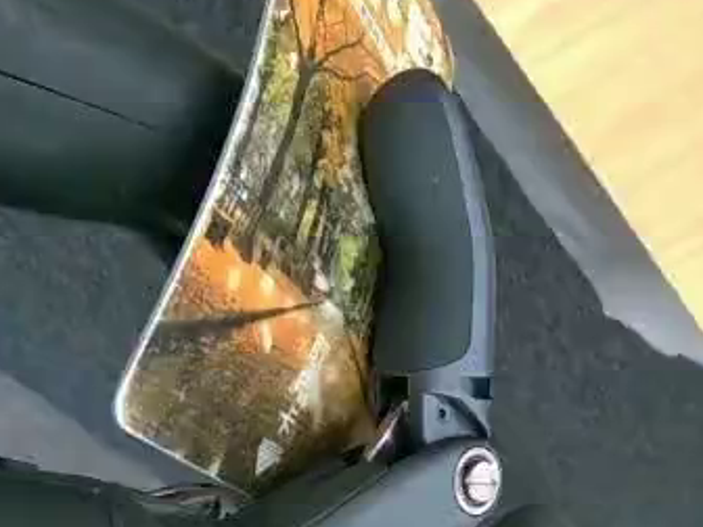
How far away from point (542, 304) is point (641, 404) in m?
0.28

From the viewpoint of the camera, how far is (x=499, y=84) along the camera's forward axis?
789 mm

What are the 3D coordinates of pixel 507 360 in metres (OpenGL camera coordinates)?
(0.248, -0.155, -1.426)

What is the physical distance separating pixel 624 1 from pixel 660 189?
0.260ft

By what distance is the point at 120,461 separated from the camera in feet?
5.47

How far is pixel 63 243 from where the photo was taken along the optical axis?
1365 millimetres

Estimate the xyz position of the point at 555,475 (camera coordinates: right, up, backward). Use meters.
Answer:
(0.366, -0.381, -1.594)

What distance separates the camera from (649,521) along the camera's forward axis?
1.67m

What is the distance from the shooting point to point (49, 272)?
1401 millimetres

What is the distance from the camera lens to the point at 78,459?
1.67 meters

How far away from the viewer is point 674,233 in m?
0.36

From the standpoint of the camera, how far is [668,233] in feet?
1.20

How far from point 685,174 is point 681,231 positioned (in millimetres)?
27
